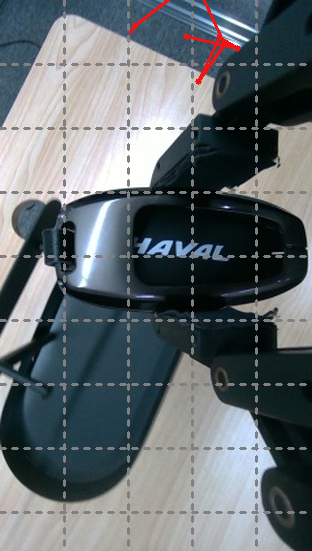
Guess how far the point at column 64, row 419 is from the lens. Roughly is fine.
Close to 0.33 meters.
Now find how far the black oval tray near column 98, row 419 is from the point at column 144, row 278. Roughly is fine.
I get 0.30 meters.
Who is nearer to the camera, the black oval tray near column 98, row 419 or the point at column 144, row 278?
The point at column 144, row 278 is closer.
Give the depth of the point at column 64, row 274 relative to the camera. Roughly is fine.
0.09 meters or so.
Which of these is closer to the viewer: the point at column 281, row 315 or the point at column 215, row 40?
The point at column 281, row 315 sits closer.
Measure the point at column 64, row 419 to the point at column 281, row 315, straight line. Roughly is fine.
That's roughly 0.28 meters.
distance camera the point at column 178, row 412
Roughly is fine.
Roughly 0.33 meters.
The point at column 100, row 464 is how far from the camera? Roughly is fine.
It's roughly 0.33 meters from the lens.
